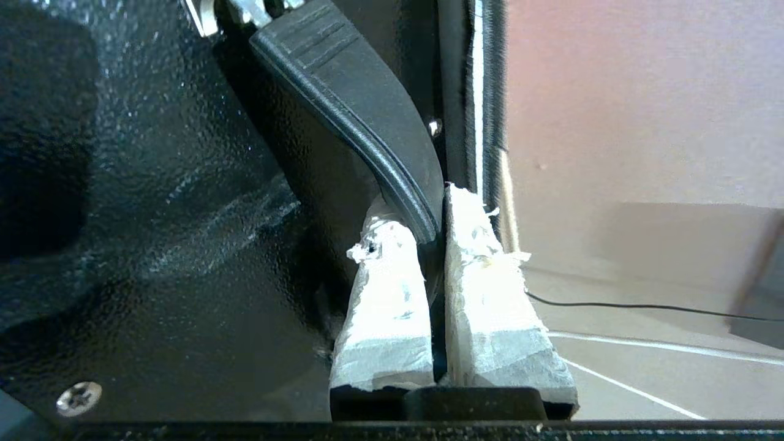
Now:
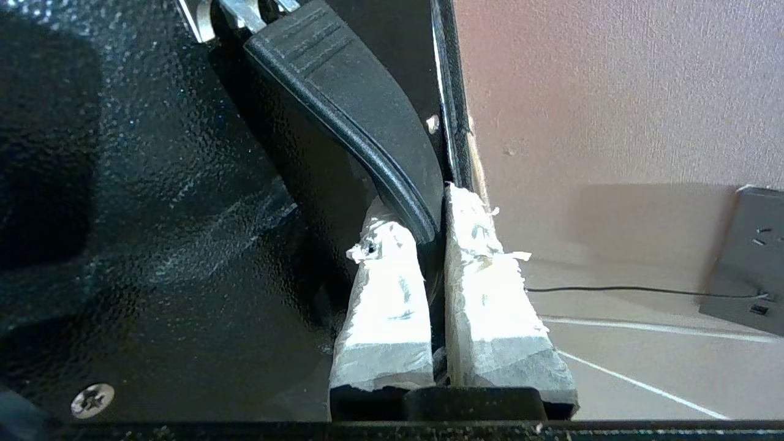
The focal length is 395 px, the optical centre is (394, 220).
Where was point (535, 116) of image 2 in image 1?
[571, 131]
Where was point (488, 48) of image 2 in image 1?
[528, 62]
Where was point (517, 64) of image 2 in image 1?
[557, 79]
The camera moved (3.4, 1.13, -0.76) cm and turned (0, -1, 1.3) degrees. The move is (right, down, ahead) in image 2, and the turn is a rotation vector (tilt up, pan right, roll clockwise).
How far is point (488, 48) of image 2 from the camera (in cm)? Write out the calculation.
Same point in image 1: (528, 62)
Lens distortion: small
Corrected for the turn = (528, 62) rotated by (0, 1, -1.3) degrees = (532, 58)
Shift in x = 532 - 488 = 44 px
Pixels from centre = 532 - 394 = 138 px
Depth = (focal length * move right - pixels from centre * move ahead) / shift = (395 * 3.4 - 138 * (-0.76)) / 44 = (1343 - (-104.88)) / 44 = 1447.88 / 44 = 32.9 cm
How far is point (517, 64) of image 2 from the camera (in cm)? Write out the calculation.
Same point in image 1: (557, 79)
Lens distortion: small
Corrected for the turn = (557, 79) rotated by (0, 1, -1.3) degrees = (562, 74)
Shift in x = 562 - 517 = 45 px
Pixels from centre = 562 - 394 = 168 px
Depth = (focal length * move right - pixels from centre * move ahead) / shift = (395 * 3.4 - 168 * (-0.76)) / 45 = (1343 - (-127.68)) / 45 = 1470.68 / 45 = 32.7 cm
